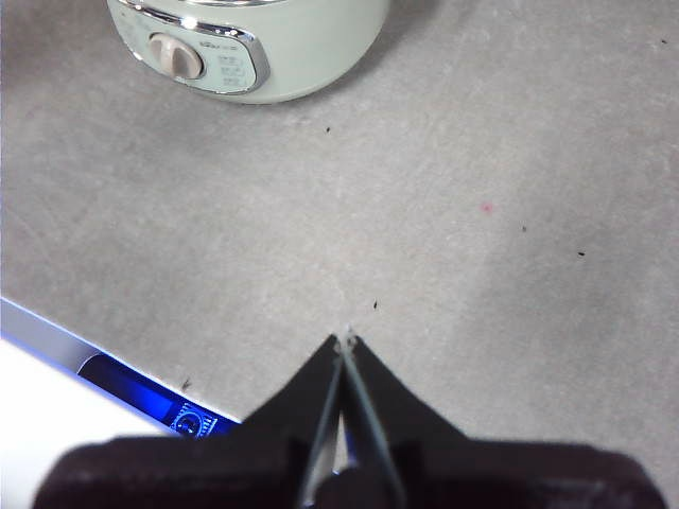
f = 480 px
Q: Can you tell how far the grey worktop near 509,159 is from the camera?
[A] 0.443 m [B] 0.847 m
A: [A] 0.443 m
Q: Tell me the distance from the viewpoint to the spot at 530,228.
[A] 0.427 m [B] 1.450 m [C] 0.642 m [D] 0.965 m
A: [A] 0.427 m
Q: how far is it the grey dial near 175,55 to the spot at 18,264
[A] 0.105 m [B] 0.219 m [C] 0.458 m [D] 0.050 m
A: [B] 0.219 m
